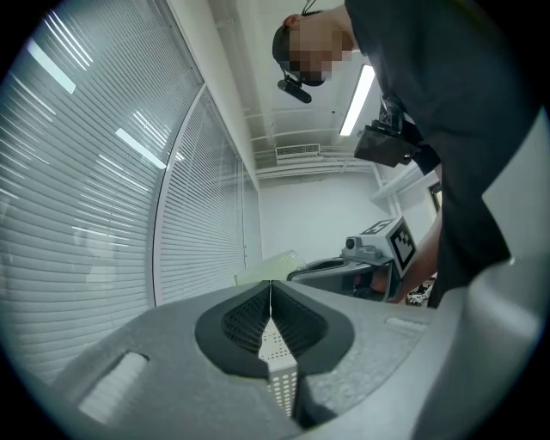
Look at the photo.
Question: Can you see whether pixel x=261, y=155 or pixel x=382, y=291 is farther from the camera?
A: pixel x=382, y=291
B: pixel x=261, y=155
Answer: B

Question: Which one is more in the foreground, pixel x=375, y=250 or pixel x=179, y=231?
A: pixel x=179, y=231
B: pixel x=375, y=250
Answer: B

Question: Estimate the distance from the camera to pixel x=207, y=211.
A: 25.1 centimetres
B: 55.1 centimetres
C: 37.2 centimetres
D: 81.7 centimetres
Answer: D

Question: Please report the distance between the lens and pixel x=155, y=190.
A: 40.5 centimetres
B: 64.6 centimetres
C: 15.9 centimetres
D: 25.3 centimetres
Answer: A

